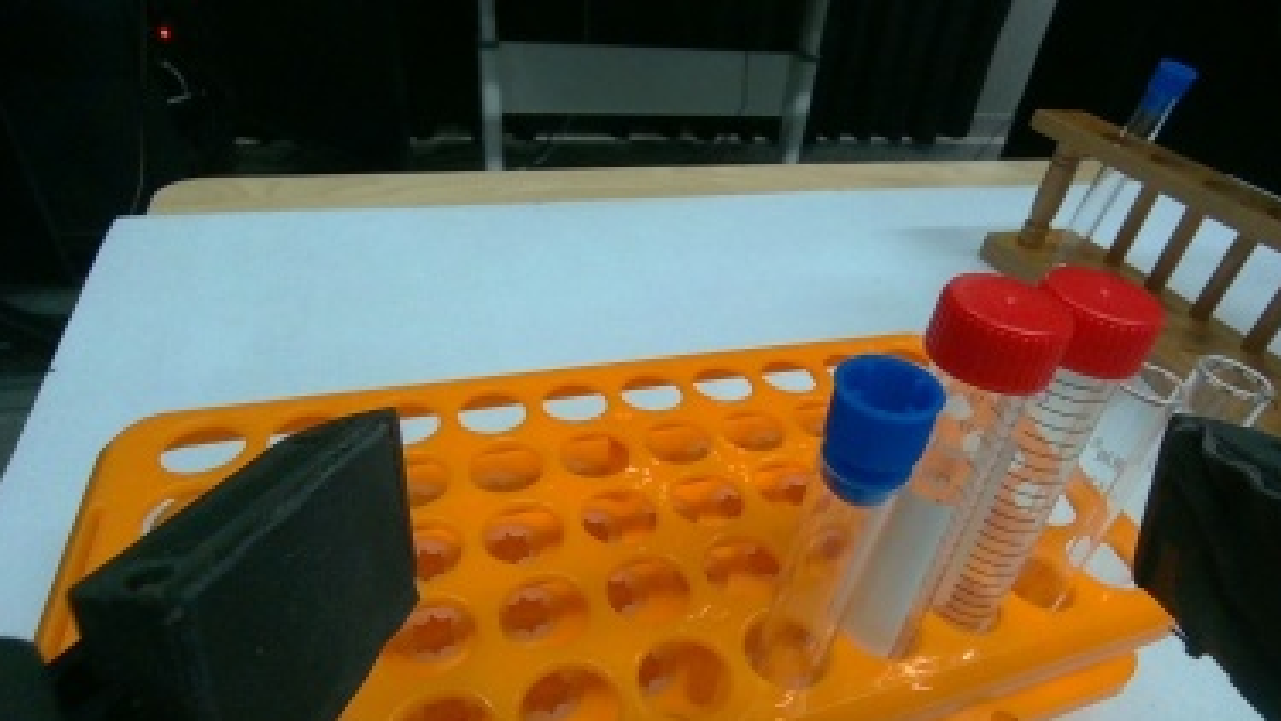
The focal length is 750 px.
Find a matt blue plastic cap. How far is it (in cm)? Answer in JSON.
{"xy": [886, 401], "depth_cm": 11.0}
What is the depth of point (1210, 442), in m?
0.076
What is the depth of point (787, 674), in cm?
14.3
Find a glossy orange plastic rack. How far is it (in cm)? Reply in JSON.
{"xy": [565, 698], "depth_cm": 14.3}
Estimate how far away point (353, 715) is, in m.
0.130
